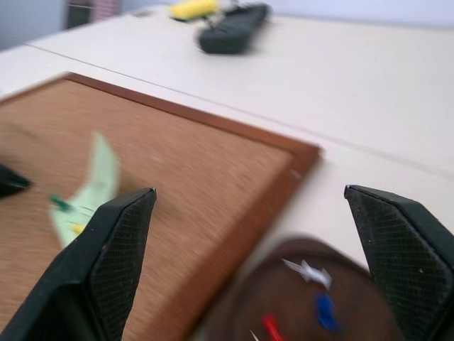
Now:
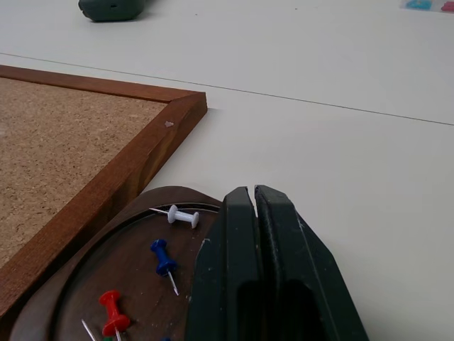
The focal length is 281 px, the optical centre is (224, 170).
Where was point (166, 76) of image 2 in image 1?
[279, 119]
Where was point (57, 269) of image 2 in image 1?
[224, 287]
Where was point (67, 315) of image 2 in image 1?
[238, 324]
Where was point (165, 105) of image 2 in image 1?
[288, 154]
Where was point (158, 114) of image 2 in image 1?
[284, 163]
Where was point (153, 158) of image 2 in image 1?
[284, 204]
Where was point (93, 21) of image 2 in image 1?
[204, 52]
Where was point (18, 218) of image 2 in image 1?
[187, 238]
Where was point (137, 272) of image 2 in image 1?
[285, 302]
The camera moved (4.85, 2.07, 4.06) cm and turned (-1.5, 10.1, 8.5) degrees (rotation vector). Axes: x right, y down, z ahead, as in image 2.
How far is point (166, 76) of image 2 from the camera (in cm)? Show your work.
Match in image 1: (279, 119)
Lens distortion: small
Without the rotation = (279, 119) rotated by (1.5, -10.1, -8.5) degrees = (221, 108)
Parallax in x = 221 - 166 = 55 px
Pixels from centre = 221 - 224 = -3 px
Depth = (focal length * move right - pixels from centre * move ahead) / parallax = (281 * 4.85 - (-3) * 4.06) / 55 = (1362.85 - (-12.18)) / 55 = 1375.03 / 55 = 25.0 cm
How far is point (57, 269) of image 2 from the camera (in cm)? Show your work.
Match in image 1: (224, 287)
Lens distortion: small
Without the rotation = (224, 287) rotated by (1.5, -10.1, -8.5) degrees = (191, 282)
Parallax in x = 191 - 57 = 134 px
Pixels from centre = 191 - 224 = -33 px
Depth = (focal length * move right - pixels from centre * move ahead) / parallax = (281 * 4.85 - (-33) * 4.06) / 134 = (1362.85 - (-133.98)) / 134 = 1496.83 / 134 = 11.2 cm
